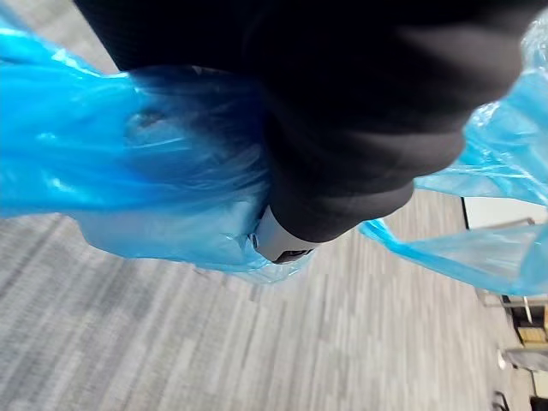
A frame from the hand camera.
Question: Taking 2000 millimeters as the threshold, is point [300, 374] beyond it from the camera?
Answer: no

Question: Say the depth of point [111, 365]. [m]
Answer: ~0.533 meters

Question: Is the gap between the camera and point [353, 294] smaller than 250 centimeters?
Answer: yes

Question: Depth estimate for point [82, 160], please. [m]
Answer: ~0.100 meters

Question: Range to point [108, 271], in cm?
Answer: ~56.2 centimeters

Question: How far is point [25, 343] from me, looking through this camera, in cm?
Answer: ~44.5 centimeters

